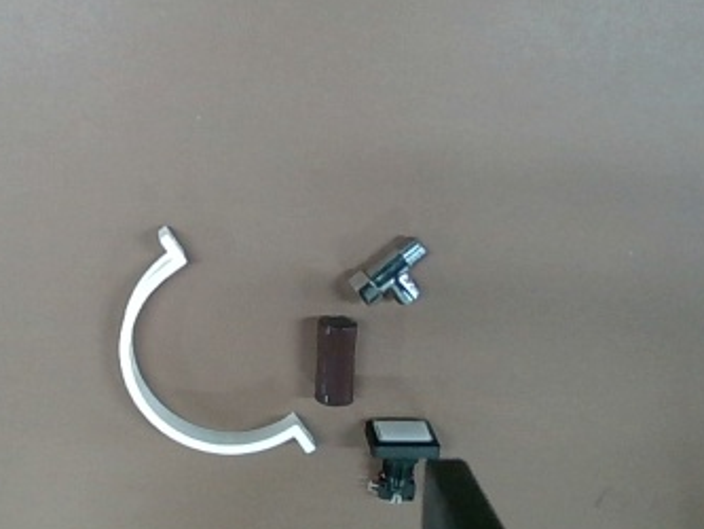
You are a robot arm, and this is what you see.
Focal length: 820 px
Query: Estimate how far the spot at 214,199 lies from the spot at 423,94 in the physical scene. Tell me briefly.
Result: The spot at 214,199 lies at a distance from the spot at 423,94 of about 170 millimeters.
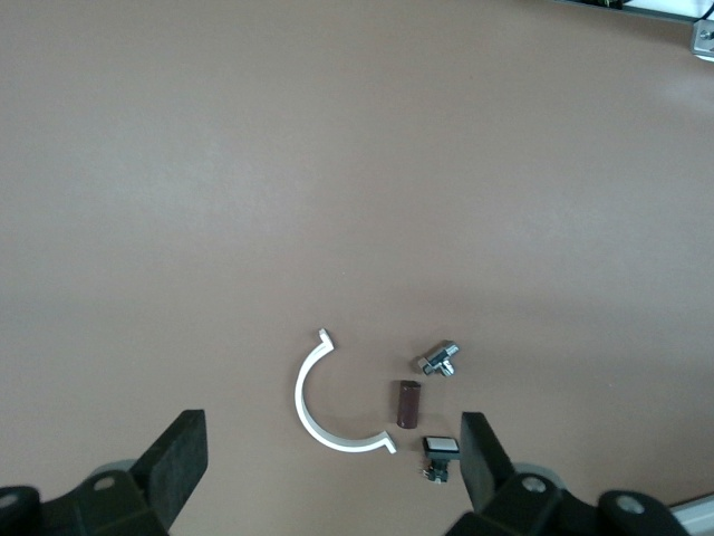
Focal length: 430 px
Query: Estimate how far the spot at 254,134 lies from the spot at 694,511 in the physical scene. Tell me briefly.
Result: The spot at 254,134 lies at a distance from the spot at 694,511 of about 839 millimeters.
